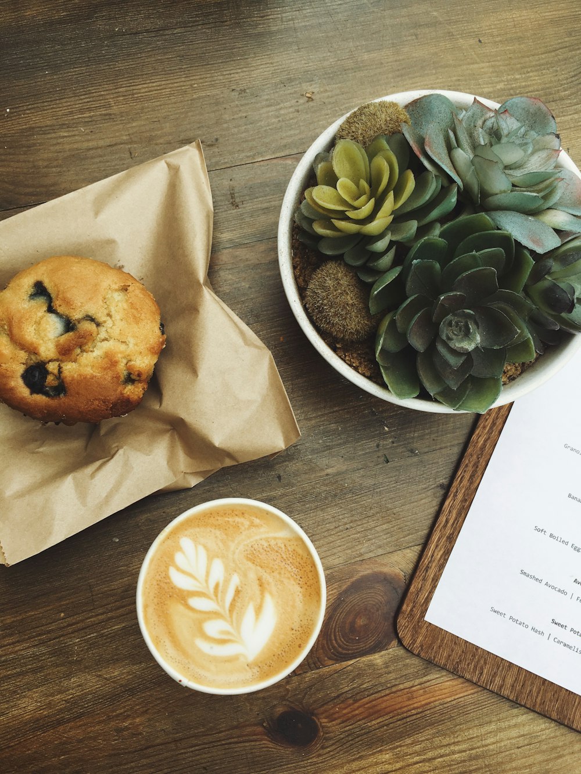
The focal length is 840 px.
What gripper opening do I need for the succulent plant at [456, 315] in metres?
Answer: 0.079 metres
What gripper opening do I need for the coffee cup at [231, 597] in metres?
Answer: 0.089 metres
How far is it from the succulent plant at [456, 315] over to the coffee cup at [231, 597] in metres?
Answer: 0.169 metres
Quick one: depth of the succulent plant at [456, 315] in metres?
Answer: 0.357 metres
